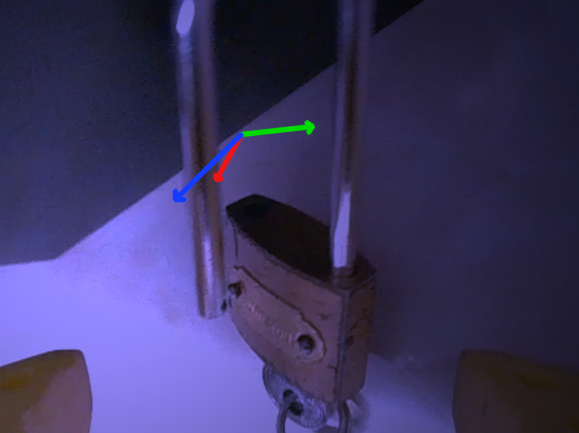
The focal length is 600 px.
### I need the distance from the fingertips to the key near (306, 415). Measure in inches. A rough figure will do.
1 inch

